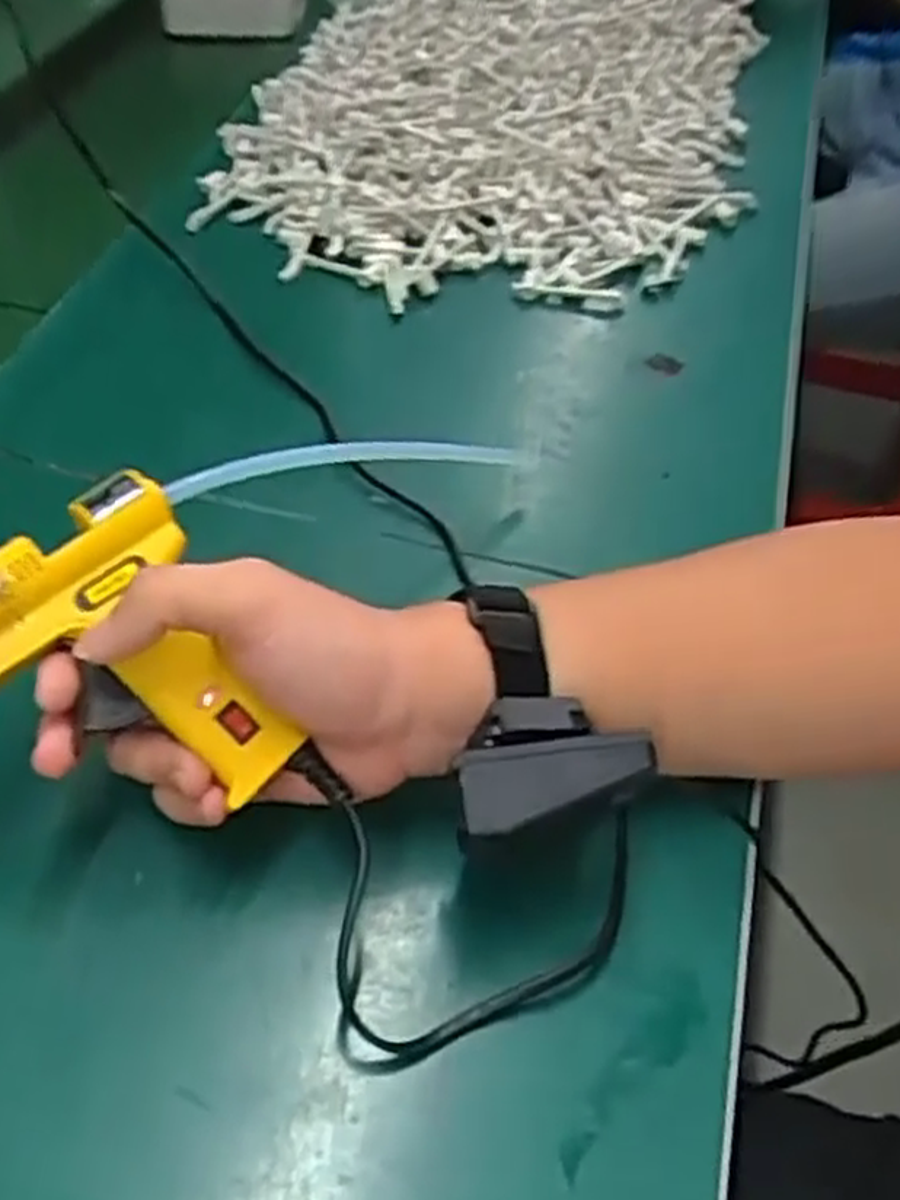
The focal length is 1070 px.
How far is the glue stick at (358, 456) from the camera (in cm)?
48.4
